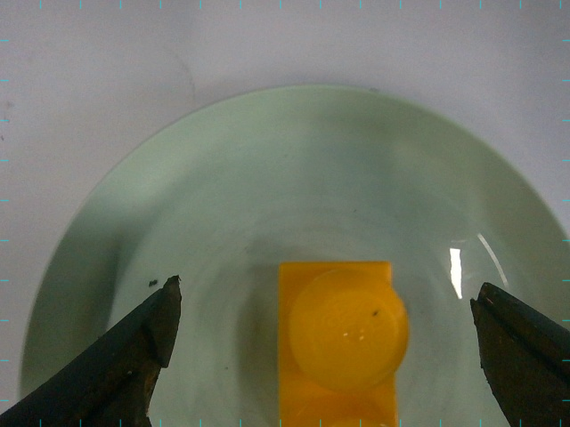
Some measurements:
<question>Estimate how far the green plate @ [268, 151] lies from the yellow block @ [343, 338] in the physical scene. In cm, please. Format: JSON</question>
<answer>{"result_cm": 8}</answer>
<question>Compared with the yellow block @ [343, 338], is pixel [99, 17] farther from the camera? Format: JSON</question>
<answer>{"result": true}</answer>
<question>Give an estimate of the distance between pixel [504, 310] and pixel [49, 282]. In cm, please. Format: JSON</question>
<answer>{"result_cm": 13}</answer>
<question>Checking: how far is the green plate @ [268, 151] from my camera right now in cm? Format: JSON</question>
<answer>{"result_cm": 13}</answer>
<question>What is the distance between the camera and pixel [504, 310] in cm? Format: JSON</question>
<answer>{"result_cm": 9}</answer>
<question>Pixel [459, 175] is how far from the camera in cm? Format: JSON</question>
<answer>{"result_cm": 13}</answer>
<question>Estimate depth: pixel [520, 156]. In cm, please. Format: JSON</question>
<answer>{"result_cm": 15}</answer>
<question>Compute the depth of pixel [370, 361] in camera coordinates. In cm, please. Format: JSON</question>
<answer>{"result_cm": 8}</answer>
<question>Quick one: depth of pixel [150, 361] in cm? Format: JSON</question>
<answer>{"result_cm": 8}</answer>
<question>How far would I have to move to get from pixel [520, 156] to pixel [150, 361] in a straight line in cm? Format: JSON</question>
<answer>{"result_cm": 15}</answer>
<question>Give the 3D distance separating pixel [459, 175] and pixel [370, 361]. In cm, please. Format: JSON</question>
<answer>{"result_cm": 8}</answer>
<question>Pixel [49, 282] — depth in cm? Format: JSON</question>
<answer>{"result_cm": 11}</answer>
